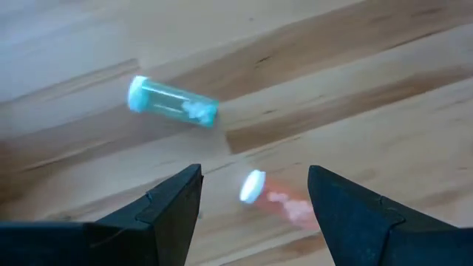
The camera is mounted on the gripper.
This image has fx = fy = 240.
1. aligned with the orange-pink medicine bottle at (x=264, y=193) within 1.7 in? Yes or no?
No
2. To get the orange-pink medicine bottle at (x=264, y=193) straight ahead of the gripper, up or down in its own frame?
Down
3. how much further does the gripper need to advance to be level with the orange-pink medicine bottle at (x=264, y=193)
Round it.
7 cm
